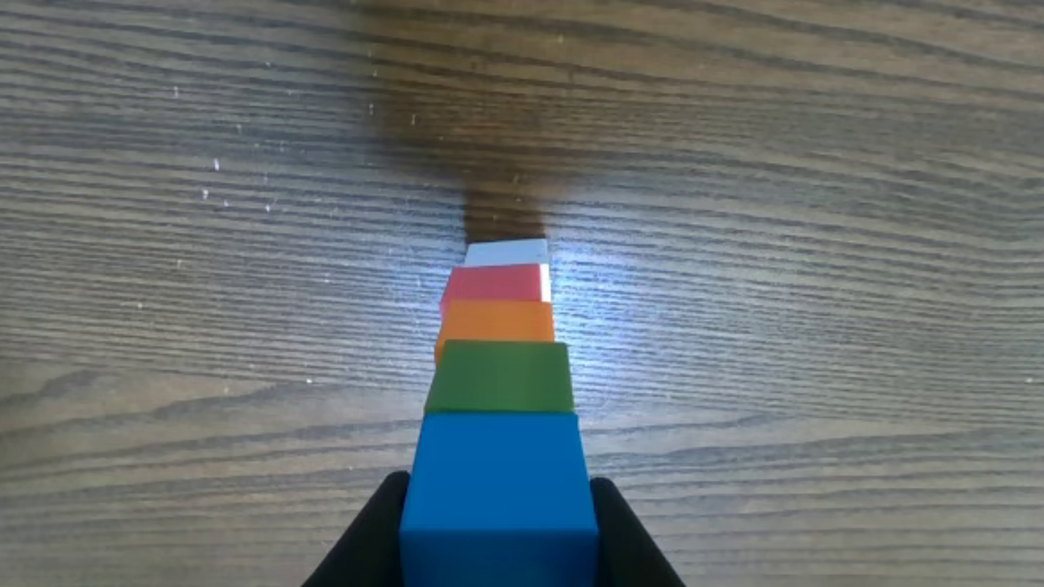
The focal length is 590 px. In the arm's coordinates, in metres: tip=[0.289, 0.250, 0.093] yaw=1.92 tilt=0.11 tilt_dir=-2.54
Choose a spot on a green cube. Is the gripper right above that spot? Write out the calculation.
Green cube: at (499, 376)
Going straight down, the gripper lands at: (506, 509)
Error right in the picture: about -0.002 m
Error up in the picture: about 0.017 m
Picture right, in the arm's axes = (cos(yaw), sin(yaw)) = (cos(1.92), sin(1.92)) = (-0.342, 0.940)
Picture up, in the arm's axes = (-sin(yaw), cos(yaw)) = (-0.940, -0.342)
Move = error right * picture right + error up * picture up = -0.002 * (-0.342, 0.940) + 0.017 * (-0.940, -0.342) = (-0.015, -0.008) m
Target = tip + move = (0.289, 0.250) + (-0.015, -0.008) = (0.274, 0.242) m
Distance to move = sqrt((-0.015)^2 + (-0.008)^2) = 0.017 m
Lined up (within 0.02 m)? 0.017 < 0.02, so yes
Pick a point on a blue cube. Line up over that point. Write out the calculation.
Blue cube: at (497, 503)
Going straight down, the gripper lands at: (506, 509)
Error right in the picture: about -0.002 m
Error up in the picture: about 0.013 m
Picture right, in the arm's axes = (cos(yaw), sin(yaw)) = (cos(1.92), sin(1.92)) = (-0.342, 0.940)
Picture up, in the arm's axes = (-sin(yaw), cos(yaw)) = (-0.940, -0.342)
Move = error right * picture right + error up * picture up = -0.002 * (-0.342, 0.940) + 0.013 * (-0.940, -0.342) = (-0.012, -0.006) m
Target = tip + move = (0.289, 0.250) + (-0.012, -0.006) = (0.277, 0.244) m
Distance to move = sqrt((-0.012)^2 + (-0.006)^2) = 0.013 m
Lined up before the move (within 0.02 m)? 0.013 < 0.02, so yes
